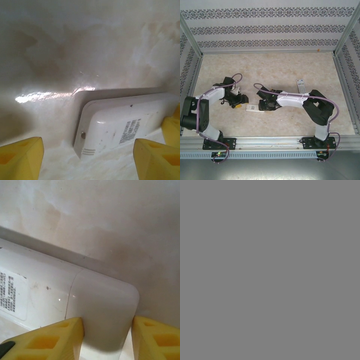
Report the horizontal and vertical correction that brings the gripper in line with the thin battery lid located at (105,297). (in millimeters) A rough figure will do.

left 0, then up 19

